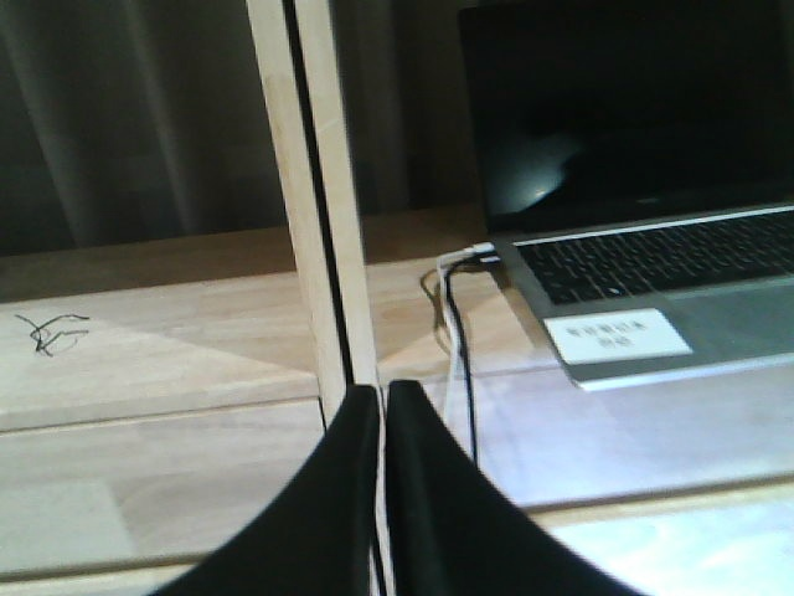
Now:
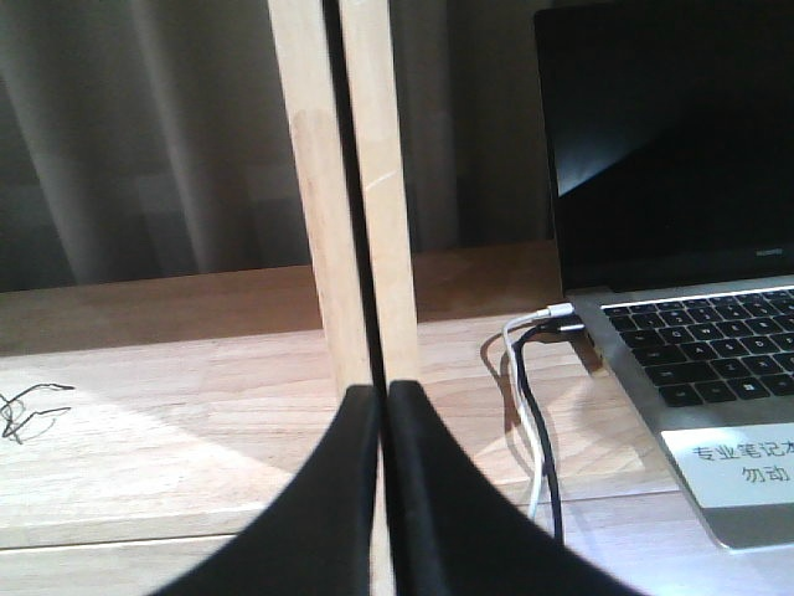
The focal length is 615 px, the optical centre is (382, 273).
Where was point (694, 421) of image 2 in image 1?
[570, 313]
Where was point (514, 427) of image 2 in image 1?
[440, 327]
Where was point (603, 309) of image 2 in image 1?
[516, 246]
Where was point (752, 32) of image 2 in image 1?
[632, 26]
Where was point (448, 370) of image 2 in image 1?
[394, 294]
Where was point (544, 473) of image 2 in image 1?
[459, 354]
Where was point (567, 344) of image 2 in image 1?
[486, 272]
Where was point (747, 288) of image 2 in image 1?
[626, 227]
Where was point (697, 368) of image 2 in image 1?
[579, 280]
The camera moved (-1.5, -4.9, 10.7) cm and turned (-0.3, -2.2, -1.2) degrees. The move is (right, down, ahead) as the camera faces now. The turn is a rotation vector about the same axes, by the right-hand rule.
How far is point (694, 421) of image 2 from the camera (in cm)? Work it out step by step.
Same point in image 1: (570, 313)
Lens distortion: small
With the camera's turn undone = (570, 313) rotated by (0.3, 2.2, 1.2) degrees = (595, 314)
Parallax in y = 314 - 421 = -107 px
Pixels from centre = 314 - 273 = 41 px
Depth = (focal length * move down - pixels from centre * move ahead) / parallax = (615 * (-4.9) - 41 * 10.7) / (-107) = (-3013.5 - 438.7) / (-107) = -3452.2 / (-107) = 32.3 cm
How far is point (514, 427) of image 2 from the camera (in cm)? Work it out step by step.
Same point in image 1: (440, 327)
Lens distortion: small
With the camera's turn undone = (440, 327) rotated by (0.3, 2.2, 1.2) degrees = (463, 325)
Parallax in y = 325 - 427 = -102 px
Pixels from centre = 325 - 273 = 52 px
Depth = (focal length * move down - pixels from centre * move ahead) / parallax = (615 * (-4.9) - 52 * 10.7) / (-102) = (-3013.5 - 556.4) / (-102) = -3569.9 / (-102) = 35.0 cm
